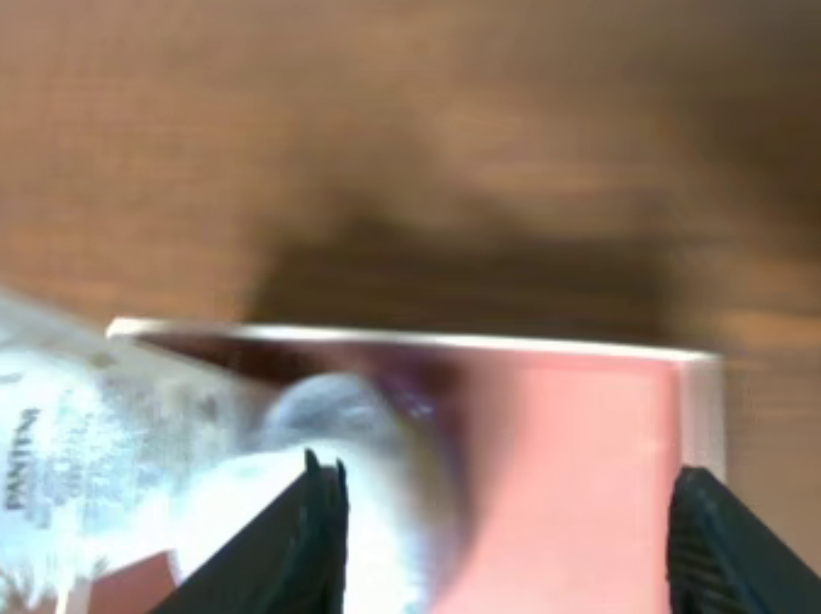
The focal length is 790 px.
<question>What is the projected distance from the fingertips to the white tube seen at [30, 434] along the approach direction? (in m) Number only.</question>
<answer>0.06</answer>
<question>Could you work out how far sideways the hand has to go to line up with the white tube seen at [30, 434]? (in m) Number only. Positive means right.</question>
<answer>-0.10</answer>
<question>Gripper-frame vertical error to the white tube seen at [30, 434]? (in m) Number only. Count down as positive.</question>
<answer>0.04</answer>
